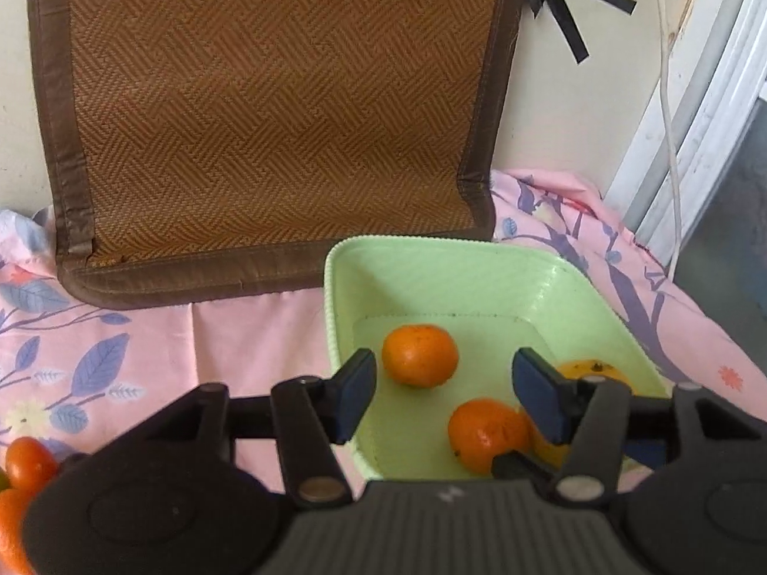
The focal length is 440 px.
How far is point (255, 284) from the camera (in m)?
0.27
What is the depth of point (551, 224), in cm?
43.1
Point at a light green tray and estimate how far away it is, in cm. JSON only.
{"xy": [499, 298], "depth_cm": 30.6}
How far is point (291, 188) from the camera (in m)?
0.33
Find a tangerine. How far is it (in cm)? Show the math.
Position in the image: (418, 354)
Edges: (420, 324), (420, 387)
Span in pixels = 387 - 324 = 63 px
Real span ~ 3.3 cm
Depth = focal length * real span / span in pixels = 440 * 3.3 / 63 = 23.0 cm
